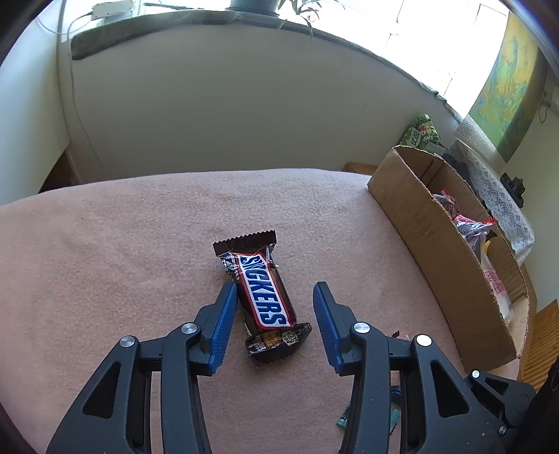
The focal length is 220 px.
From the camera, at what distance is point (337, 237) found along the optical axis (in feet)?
0.589

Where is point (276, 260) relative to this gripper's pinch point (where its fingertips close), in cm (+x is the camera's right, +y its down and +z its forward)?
(0.1, -1.5, 2.4)

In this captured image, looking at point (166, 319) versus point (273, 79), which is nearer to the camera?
point (166, 319)

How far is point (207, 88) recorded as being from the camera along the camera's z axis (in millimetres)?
421

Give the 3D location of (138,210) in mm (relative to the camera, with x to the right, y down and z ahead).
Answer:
(-113, -18, 151)

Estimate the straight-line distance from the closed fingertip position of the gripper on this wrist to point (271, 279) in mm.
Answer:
9

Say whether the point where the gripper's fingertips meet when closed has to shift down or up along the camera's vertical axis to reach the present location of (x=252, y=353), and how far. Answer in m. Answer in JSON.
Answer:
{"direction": "down", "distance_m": 0.032}

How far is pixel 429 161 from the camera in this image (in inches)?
9.53

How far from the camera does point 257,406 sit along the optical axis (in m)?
0.092

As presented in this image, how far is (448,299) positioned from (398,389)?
9.9 cm

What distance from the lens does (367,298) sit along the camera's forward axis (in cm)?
15.0

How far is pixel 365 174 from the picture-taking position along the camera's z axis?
767 millimetres

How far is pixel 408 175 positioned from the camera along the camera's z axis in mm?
168

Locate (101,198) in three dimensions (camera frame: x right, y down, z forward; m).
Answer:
(-0.158, -0.031, 0.147)

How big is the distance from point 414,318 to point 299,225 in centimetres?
13.2

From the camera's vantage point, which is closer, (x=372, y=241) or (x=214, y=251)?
(x=214, y=251)

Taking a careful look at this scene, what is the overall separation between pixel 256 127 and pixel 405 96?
0.561 m

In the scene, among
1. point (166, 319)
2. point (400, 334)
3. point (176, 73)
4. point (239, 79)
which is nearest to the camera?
point (166, 319)

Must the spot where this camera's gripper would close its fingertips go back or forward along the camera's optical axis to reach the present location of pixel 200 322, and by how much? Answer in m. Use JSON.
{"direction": "back", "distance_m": 0.049}

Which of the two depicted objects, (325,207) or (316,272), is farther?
(325,207)

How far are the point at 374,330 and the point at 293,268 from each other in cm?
8.6

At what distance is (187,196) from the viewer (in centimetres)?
17.2

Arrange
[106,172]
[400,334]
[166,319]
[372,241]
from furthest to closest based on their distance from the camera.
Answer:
[106,172]
[372,241]
[400,334]
[166,319]

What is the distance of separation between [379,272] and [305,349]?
93 mm

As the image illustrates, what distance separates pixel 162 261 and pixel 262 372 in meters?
0.097

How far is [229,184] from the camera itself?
0.191m

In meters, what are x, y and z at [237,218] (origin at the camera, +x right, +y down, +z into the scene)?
(-0.030, -0.011, 0.170)
